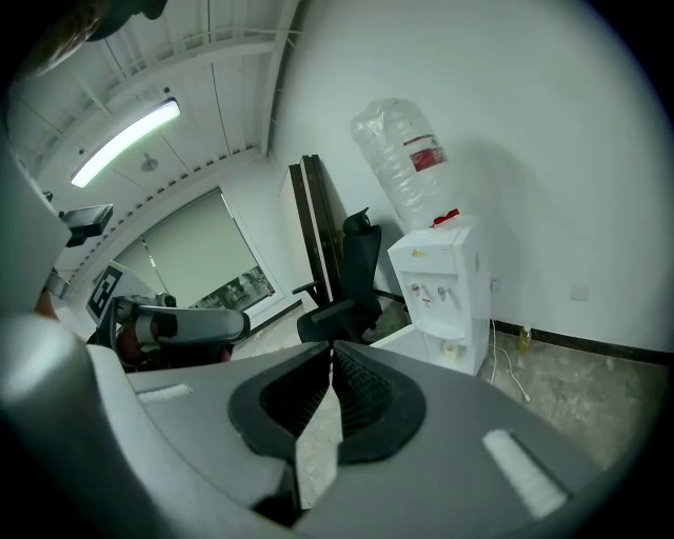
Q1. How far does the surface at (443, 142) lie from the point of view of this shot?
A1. approximately 0.551 metres

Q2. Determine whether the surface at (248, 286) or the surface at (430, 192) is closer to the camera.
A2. the surface at (430, 192)

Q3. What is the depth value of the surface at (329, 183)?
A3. approximately 1.502 metres

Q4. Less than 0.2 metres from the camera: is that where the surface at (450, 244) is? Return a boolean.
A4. false

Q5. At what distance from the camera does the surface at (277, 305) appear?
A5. approximately 2.551 metres

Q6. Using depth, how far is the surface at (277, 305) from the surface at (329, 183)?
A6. approximately 2.056 metres

